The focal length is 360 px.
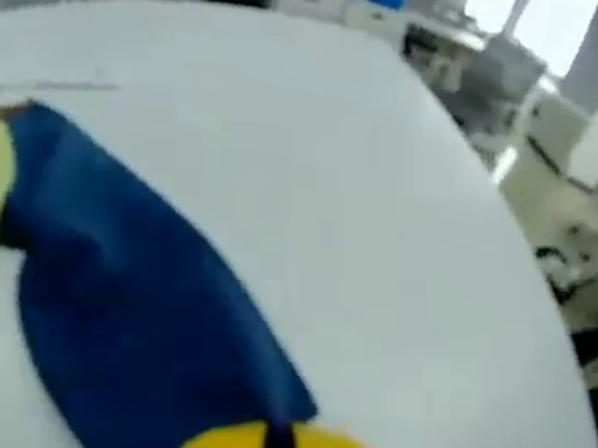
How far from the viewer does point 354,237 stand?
0.251 metres

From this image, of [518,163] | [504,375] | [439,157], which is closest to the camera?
[504,375]

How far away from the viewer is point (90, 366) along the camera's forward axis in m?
0.126

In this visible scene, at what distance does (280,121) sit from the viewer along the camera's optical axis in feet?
1.167

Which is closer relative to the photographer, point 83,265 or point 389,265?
point 83,265

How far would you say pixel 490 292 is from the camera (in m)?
0.246

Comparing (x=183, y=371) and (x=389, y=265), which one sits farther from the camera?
(x=389, y=265)

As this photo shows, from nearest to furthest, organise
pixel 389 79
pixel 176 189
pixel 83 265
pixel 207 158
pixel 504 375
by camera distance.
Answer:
pixel 83 265 → pixel 504 375 → pixel 176 189 → pixel 207 158 → pixel 389 79

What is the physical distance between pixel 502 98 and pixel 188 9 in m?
2.064

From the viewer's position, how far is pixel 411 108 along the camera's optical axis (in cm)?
48.4

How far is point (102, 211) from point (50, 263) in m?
0.045

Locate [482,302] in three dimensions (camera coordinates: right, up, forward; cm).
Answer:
(13.4, -5.4, 23.5)

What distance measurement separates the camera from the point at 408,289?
0.745 ft

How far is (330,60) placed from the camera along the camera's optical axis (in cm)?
56.6

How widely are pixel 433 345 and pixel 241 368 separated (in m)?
0.125

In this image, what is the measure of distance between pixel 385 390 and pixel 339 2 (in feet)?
7.493

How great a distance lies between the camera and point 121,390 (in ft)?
0.400

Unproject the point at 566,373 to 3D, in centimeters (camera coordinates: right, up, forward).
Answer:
(21.0, -10.7, 20.5)

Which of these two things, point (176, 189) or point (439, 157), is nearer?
point (176, 189)

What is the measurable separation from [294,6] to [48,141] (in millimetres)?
2124

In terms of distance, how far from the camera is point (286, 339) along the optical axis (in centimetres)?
18.0

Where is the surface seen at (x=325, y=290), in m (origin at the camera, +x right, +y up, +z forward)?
(0.016, -0.039, 0.210)

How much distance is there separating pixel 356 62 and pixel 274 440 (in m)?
0.623
